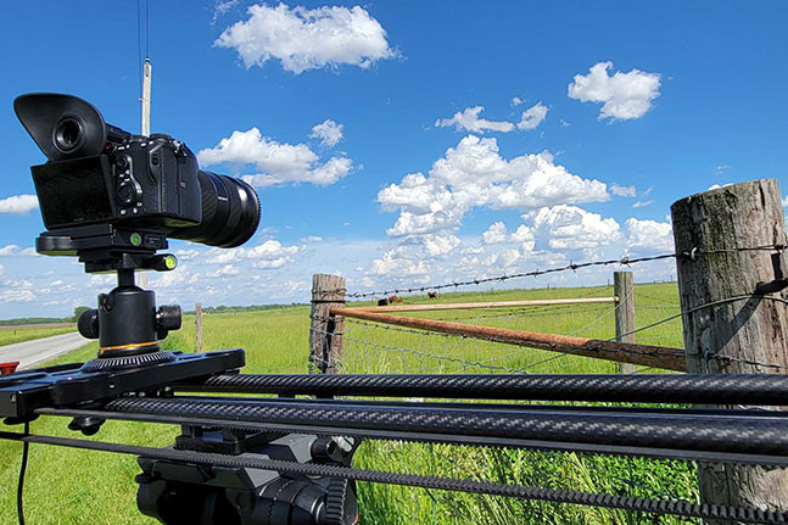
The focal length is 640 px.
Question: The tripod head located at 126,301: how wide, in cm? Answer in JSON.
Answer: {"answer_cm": 8.6}

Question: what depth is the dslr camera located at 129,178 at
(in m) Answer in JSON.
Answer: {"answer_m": 0.483}

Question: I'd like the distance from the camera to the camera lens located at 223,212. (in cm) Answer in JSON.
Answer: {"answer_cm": 58.2}

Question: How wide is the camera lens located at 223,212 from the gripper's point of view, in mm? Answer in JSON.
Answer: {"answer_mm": 66}

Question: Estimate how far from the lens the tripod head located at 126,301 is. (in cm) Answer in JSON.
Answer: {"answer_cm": 49.6}

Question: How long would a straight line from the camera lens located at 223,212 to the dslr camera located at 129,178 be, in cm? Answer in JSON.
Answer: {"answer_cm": 10.6}

